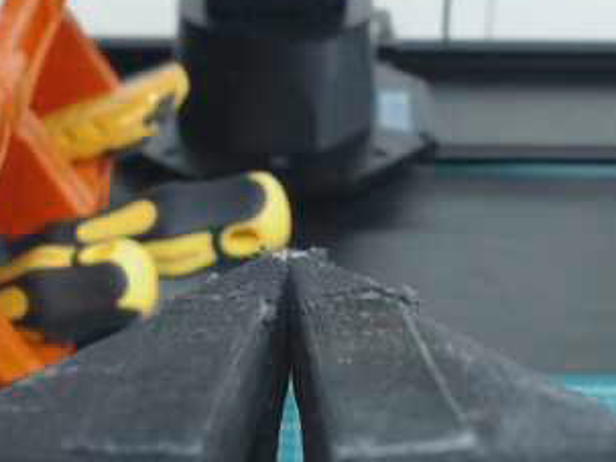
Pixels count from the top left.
**Question:** Checking: how far is the surface at (358,159) from my camera right now? (Unit: centimeters) Format: JSON
**Answer:** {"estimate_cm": 72.2}

**Question:** Find the depth of the surface at (602,194). (Unit: centimeters) Format: JSON
**Answer:** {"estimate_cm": 73.6}

**Question:** How far away does the surface at (401,235) sit from the point where this was shot? (Unit: centimeters) Format: JSON
**Answer:** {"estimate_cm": 69.2}

**Question:** How far away from the viewer does the surface at (385,108) sit? (Unit: centimeters) Format: JSON
**Answer:** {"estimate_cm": 78.1}

**Question:** The surface at (401,235) to the surface at (299,204), how far? (Unit: centimeters) Format: JSON
**Answer:** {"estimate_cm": 5.9}

**Question:** How much distance separates the camera from the surface at (5,5)? (Unit: centimeters) Format: JSON
**Answer:** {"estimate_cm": 35.0}

**Question:** The surface at (299,204) and the surface at (45,212): which one is nearer to the camera? Format: JSON
**Answer:** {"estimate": "surface at (45,212)"}

**Question:** How far off is the surface at (5,5) from the surface at (358,159)? (Unit: centimeters) Format: JSON
**Answer:** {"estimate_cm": 38.9}

